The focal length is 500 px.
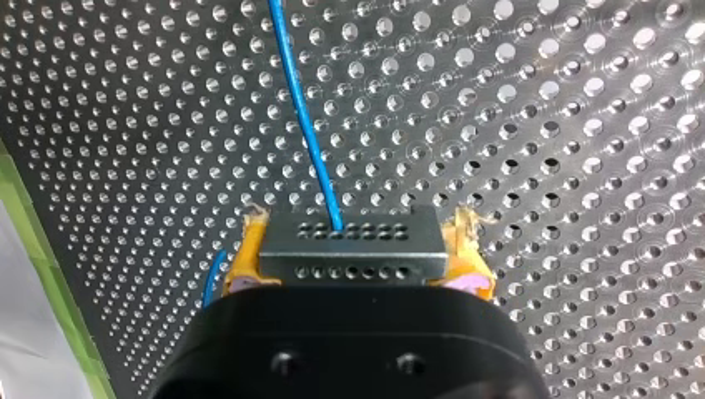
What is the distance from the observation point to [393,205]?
1.033 ft

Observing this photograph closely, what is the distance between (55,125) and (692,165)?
429 mm

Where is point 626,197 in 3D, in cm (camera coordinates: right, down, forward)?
(14.2, -0.4, 25.8)

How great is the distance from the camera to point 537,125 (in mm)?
258

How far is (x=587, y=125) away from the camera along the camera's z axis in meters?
0.250

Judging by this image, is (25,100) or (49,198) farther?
(49,198)

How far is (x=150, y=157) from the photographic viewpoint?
37.1 cm

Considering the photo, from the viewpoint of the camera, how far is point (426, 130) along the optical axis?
11.12 inches

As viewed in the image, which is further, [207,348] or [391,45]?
[391,45]

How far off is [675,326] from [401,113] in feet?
0.641

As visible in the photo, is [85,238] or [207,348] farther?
[85,238]

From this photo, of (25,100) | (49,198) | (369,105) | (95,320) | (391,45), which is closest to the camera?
(391,45)

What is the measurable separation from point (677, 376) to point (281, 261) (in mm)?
289

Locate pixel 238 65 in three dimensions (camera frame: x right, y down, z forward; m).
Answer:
(-0.069, -0.086, 0.308)

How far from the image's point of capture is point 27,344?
62.8 centimetres

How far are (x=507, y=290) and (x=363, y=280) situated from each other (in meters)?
0.222

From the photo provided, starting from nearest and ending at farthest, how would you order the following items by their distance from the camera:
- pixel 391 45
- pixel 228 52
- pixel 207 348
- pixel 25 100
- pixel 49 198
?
pixel 207 348 < pixel 391 45 < pixel 228 52 < pixel 25 100 < pixel 49 198

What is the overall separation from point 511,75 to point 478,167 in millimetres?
55

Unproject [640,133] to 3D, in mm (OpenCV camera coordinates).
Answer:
(140, -34, 241)

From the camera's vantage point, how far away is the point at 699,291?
266 mm

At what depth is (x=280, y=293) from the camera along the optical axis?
8.7cm

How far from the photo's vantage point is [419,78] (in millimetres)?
270

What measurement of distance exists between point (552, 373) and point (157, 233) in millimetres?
313
